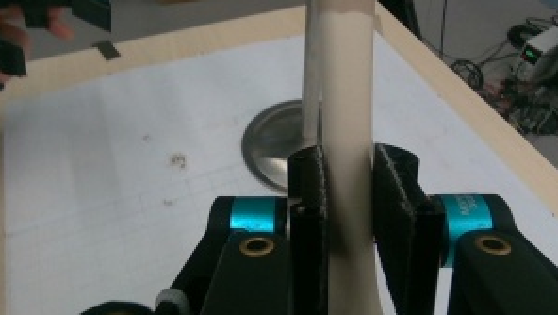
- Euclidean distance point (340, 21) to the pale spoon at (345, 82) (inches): 0.5
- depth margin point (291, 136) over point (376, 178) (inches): 14.6
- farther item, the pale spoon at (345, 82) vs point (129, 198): point (129, 198)
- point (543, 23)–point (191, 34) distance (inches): 74.7
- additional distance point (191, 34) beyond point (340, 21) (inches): 21.2
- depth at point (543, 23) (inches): 72.9
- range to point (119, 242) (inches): 15.2
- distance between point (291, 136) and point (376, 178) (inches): 14.6
